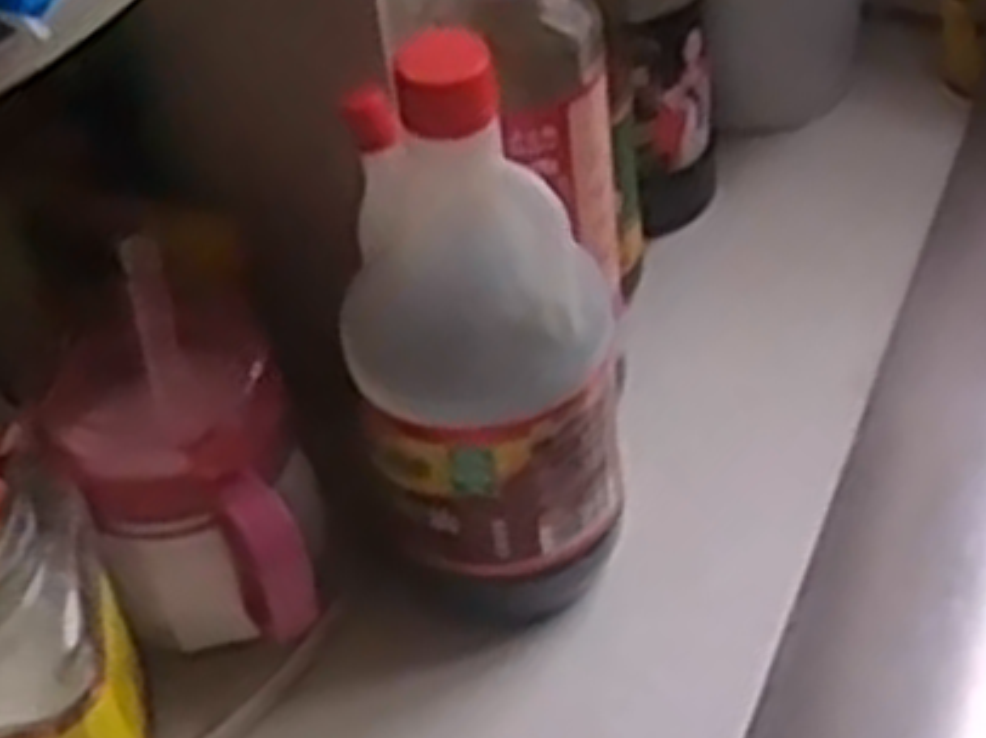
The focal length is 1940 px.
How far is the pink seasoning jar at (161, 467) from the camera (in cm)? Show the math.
Endpoints: (114, 248), (299, 644)
True span ≈ 14.6 cm
Apparent span = sqrt((299 - 114)^2 + (644 - 248)^2) = 437 px
Distance from the camera = focal length * true span / apparent span = 1940 * 14.6 / 437 = 64.8 cm
